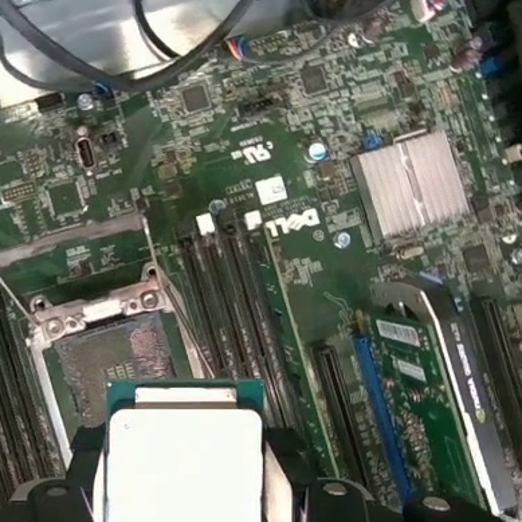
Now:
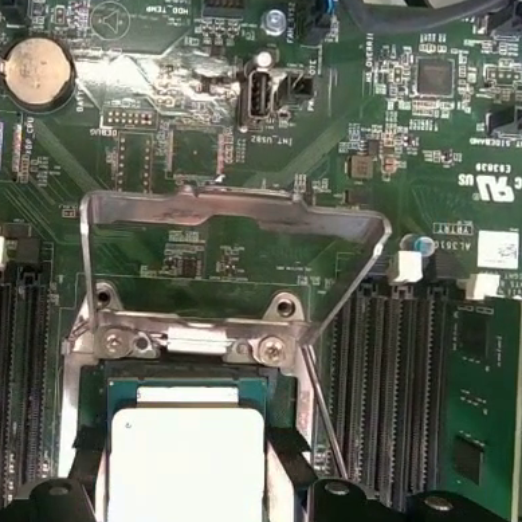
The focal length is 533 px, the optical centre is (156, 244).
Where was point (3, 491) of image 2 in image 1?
[22, 441]
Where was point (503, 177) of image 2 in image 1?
[259, 145]
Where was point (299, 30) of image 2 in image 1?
[102, 100]
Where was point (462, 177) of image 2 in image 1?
[233, 154]
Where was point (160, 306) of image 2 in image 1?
[75, 297]
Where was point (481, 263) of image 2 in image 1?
[263, 202]
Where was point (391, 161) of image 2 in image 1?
[186, 160]
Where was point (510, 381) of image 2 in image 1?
[274, 270]
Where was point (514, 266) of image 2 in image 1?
[285, 197]
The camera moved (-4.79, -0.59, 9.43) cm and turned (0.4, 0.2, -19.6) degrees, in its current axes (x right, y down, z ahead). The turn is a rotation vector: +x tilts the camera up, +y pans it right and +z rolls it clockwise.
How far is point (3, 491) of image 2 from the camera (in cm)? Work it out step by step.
In image 1: (22, 441)
Lens distortion: small
Corrected for the turn = (22, 441) rotated by (-0.4, -0.2, 19.6) degrees = (-39, 388)
Disparity in y = 388 - 491 = -103 px
Pixels from centre = 388 - 244 = 144 px
Depth = (focal length * move down - pixels from centre * move ahead) / disparity = (533 * (-0.59) - 144 * 9.43) / (-103) = (-314.47 - 1357.92) / (-103) = -1672.39 / (-103) = 16.2 cm
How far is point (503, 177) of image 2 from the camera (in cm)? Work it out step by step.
In image 1: (259, 145)
Lens distortion: small
Corrected for the turn = (259, 145) rotated by (-0.4, -0.2, 19.6) degrees = (284, 189)
Disparity in x = 284 - 503 = -219 px
Pixels from centre = 284 - 156 = 128 px
Depth = (focal length * move right - pixels from centre * move ahead) / disparity = (533 * (-4.79) - 128 * 9.43) / (-219) = (-2553.07 - 1207.04) / (-219) = -3760.11 / (-219) = 17.2 cm
